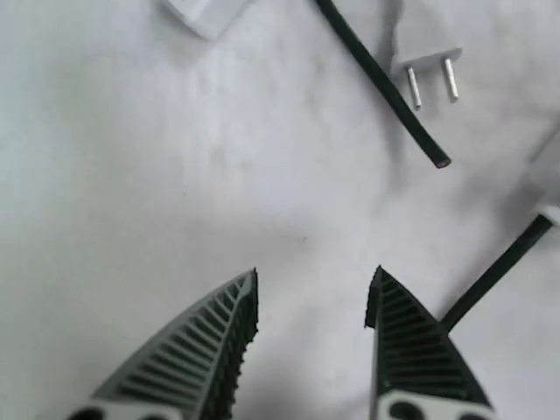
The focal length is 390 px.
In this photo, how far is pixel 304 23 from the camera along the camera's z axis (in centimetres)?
14.6

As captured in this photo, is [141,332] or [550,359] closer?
[550,359]

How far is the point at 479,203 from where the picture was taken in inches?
5.53

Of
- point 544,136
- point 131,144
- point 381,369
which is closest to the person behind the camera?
point 381,369

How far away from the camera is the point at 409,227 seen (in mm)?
145

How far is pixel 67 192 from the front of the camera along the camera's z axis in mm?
169

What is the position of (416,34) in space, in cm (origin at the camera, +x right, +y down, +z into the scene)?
(4.5, -5.9, 13.2)

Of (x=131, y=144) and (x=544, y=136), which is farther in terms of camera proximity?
(x=131, y=144)

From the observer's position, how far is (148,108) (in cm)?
15.9

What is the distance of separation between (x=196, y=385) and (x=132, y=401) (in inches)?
0.49

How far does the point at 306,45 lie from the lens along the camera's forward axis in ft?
0.481

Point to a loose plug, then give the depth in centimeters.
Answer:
[426,55], 13.1 centimeters

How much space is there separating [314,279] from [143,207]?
0.248 feet

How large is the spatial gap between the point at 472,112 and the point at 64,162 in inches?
6.36

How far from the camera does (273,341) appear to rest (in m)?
0.157

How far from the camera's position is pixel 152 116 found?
0.159 metres

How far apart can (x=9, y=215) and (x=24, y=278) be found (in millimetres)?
29

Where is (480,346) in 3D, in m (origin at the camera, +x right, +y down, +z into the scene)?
(0.073, 0.049, 0.144)
